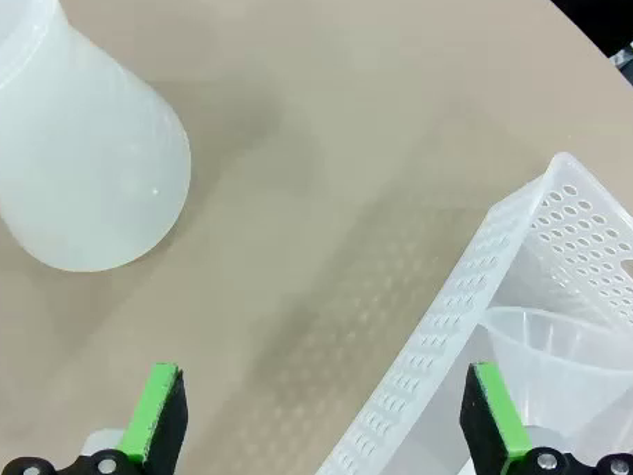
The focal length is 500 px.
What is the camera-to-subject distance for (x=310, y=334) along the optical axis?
26.2 centimetres

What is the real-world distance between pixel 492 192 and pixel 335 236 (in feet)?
0.339

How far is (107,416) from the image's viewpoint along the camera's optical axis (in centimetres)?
23.7

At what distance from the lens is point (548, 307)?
0.958 ft

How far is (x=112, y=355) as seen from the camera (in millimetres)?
242

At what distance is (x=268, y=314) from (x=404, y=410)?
0.298 feet

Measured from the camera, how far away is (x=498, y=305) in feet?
0.945

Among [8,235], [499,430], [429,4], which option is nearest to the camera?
[499,430]

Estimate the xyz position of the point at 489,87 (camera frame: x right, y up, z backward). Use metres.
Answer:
(0.112, 0.097, -0.302)

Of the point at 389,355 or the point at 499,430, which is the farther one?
the point at 389,355

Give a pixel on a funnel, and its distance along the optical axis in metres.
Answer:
(567, 355), 0.292 metres

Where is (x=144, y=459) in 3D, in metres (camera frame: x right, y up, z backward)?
(-0.035, -0.046, -0.092)

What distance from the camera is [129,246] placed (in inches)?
8.94

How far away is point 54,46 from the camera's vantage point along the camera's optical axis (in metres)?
0.106

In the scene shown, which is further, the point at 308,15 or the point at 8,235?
the point at 308,15

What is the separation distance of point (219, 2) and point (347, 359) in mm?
220

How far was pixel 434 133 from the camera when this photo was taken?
0.289m

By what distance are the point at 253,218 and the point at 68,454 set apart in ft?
0.541
